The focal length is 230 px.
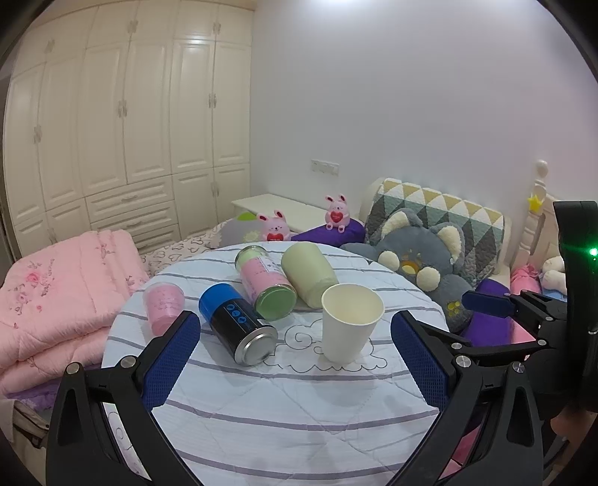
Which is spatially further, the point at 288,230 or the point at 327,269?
the point at 288,230

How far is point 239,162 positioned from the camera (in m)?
2.053

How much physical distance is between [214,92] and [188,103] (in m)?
0.265

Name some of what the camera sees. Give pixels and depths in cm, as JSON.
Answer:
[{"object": "desk", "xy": [283, 411], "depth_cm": 20.0}]

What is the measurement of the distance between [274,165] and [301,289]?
5.614 feet

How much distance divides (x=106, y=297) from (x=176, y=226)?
1375 millimetres

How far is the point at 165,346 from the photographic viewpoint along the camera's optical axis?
76mm

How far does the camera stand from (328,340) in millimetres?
249

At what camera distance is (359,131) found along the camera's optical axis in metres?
1.206

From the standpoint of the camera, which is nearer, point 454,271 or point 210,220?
point 454,271

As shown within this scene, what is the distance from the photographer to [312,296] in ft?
1.122

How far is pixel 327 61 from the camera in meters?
1.155

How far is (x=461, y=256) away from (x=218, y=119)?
2.032m

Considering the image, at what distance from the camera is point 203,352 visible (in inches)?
10.57

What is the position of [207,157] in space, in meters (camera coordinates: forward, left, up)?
(1.828, 0.767, 0.776)

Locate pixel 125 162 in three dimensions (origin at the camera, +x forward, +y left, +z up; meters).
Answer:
(1.341, 1.310, 0.649)

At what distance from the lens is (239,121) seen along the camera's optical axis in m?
1.881

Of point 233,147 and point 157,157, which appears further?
point 233,147
